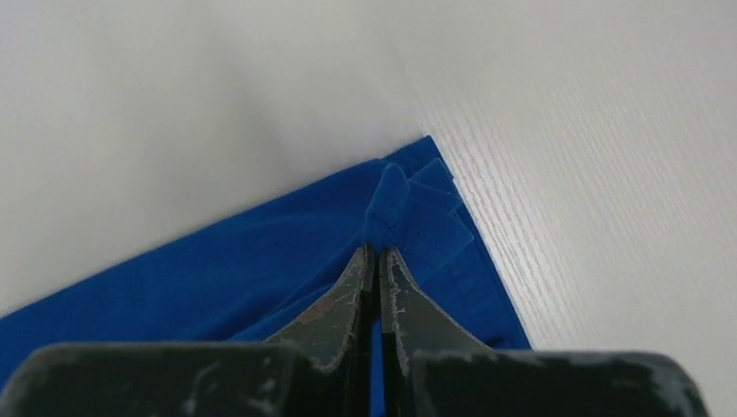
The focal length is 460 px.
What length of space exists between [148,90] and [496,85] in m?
0.179

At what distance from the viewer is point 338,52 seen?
23.4cm

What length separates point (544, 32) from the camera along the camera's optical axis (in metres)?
0.234

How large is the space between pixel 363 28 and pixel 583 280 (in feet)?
0.582

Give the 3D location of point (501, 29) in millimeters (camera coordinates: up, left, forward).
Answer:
(94, -70, 234)

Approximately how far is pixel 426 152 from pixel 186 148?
0.405ft

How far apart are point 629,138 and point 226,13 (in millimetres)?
221

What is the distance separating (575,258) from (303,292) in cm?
14.4

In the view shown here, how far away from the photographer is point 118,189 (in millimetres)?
239

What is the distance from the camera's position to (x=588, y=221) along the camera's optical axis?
24.0cm

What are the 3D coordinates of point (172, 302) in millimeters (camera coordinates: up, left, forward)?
(-48, 99, 239)

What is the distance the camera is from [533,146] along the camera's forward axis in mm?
237

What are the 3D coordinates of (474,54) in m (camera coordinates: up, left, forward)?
(0.080, -0.056, 0.235)

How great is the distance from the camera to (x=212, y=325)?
0.774 feet

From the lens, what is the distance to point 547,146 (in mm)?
237

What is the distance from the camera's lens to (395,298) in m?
0.098

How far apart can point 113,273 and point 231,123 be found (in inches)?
3.83

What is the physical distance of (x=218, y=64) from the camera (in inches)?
9.24
